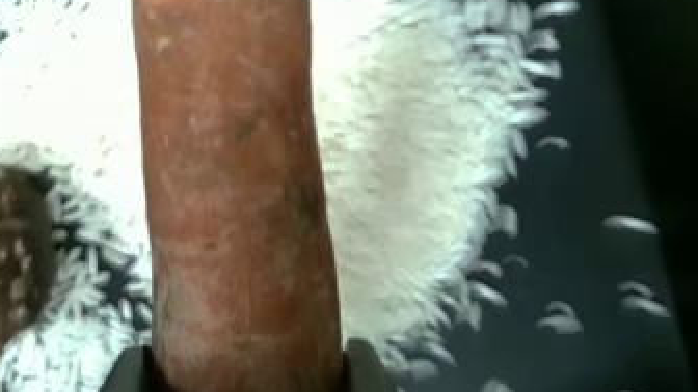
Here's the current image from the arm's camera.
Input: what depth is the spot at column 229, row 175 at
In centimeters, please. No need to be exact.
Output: 7 centimeters
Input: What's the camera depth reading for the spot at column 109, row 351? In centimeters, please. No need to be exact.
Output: 15 centimeters
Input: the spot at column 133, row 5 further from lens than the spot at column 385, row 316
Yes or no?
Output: No
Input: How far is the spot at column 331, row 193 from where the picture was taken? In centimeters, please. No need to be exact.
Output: 14 centimeters
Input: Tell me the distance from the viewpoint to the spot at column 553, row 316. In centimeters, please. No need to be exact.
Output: 16 centimeters
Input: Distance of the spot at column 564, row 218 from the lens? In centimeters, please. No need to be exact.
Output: 15 centimeters
